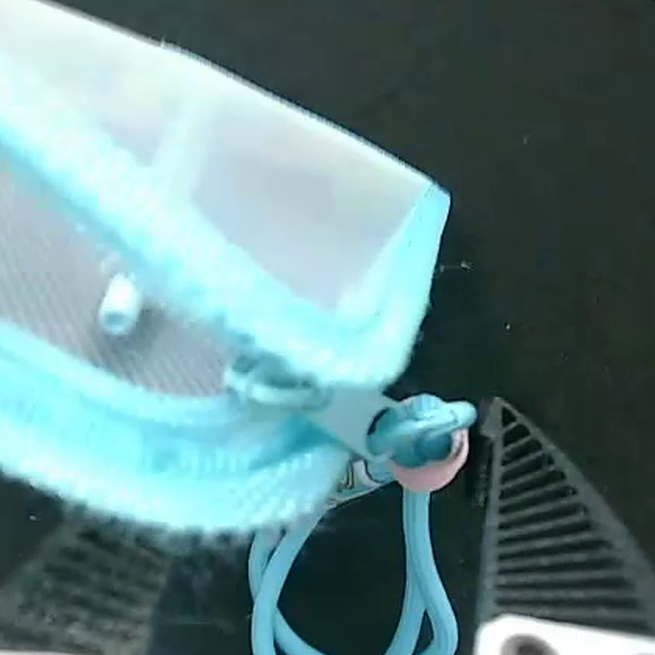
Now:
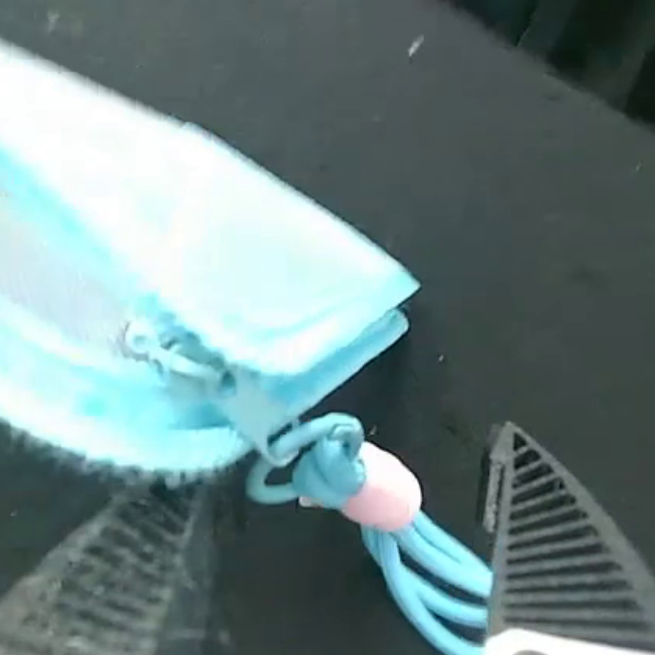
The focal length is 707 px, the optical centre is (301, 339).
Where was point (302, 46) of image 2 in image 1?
[342, 10]
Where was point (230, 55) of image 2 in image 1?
[263, 23]
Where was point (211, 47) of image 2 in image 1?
[242, 15]
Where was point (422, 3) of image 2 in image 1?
out of view
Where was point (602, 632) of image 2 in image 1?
on the gripper
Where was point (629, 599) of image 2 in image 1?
on the gripper
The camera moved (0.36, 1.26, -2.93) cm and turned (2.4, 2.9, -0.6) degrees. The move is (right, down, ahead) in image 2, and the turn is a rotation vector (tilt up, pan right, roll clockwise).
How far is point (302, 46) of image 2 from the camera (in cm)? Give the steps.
In image 1: (342, 10)
Lens distortion: small
Without the rotation = (342, 10) rotated by (-2.4, -2.9, 0.6) degrees = (309, 46)
Disparity in x = 309 - 302 = 7 px, too small to triangulate
Depth ~ 36.3 cm
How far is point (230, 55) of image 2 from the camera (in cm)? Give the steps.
In image 1: (263, 23)
Lens distortion: small
Without the rotation = (263, 23) rotated by (-2.4, -2.9, 0.6) degrees = (231, 56)
Disparity in x = 231 - 230 = 1 px, too small to triangulate
Depth ~ 34.9 cm
